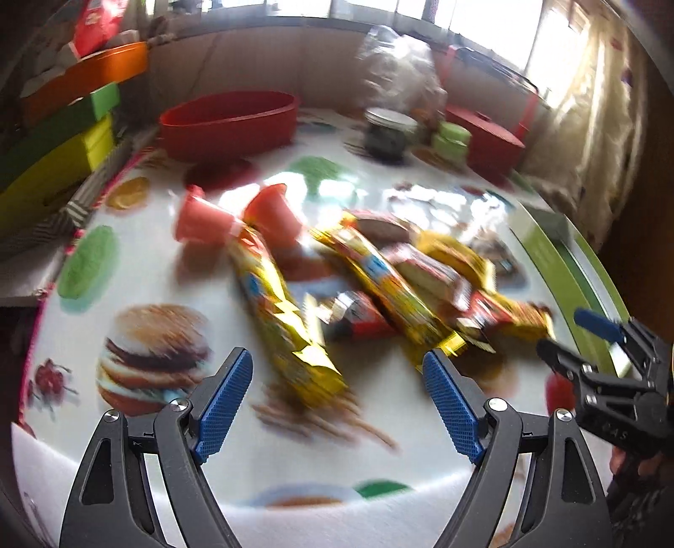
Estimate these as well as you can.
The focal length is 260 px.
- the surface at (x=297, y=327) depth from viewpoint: 0.13 m
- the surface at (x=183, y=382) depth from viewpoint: 0.13 m
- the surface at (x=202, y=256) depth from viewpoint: 0.19 m
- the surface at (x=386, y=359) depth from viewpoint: 0.16 m
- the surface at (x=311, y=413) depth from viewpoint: 0.13 m
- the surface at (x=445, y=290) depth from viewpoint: 0.18 m
